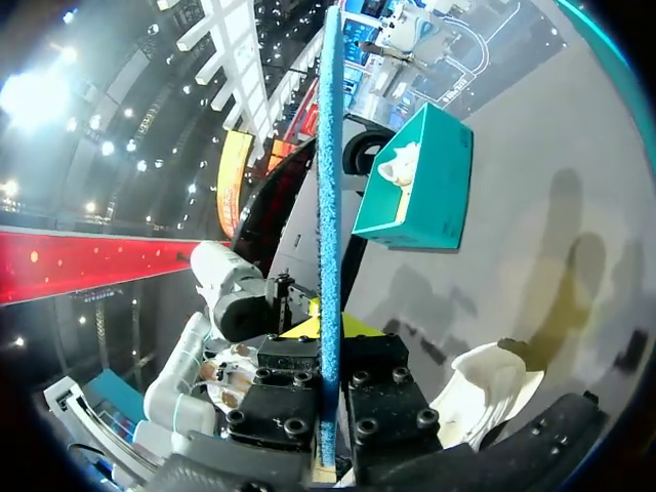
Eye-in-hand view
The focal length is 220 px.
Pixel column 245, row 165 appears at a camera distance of 19.1 ft.
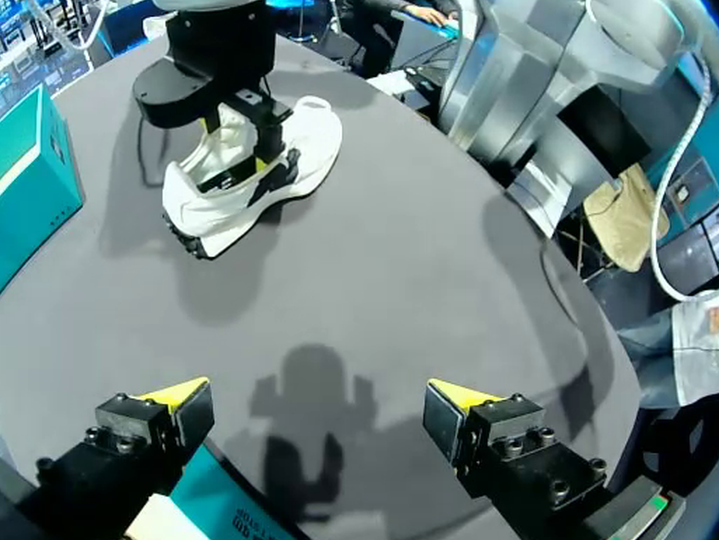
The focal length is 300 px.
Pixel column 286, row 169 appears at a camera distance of 1.1 ft.
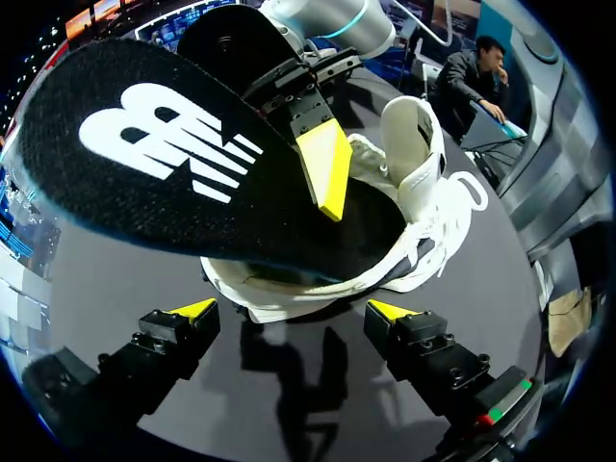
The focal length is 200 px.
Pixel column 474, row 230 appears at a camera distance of 0.7 ft.
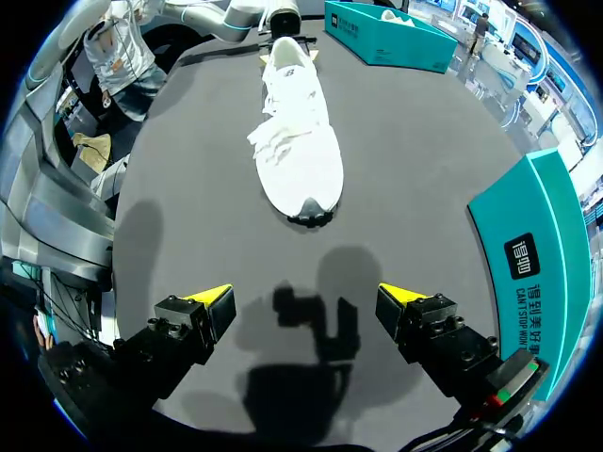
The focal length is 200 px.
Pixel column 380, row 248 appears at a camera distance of 0.7 ft.
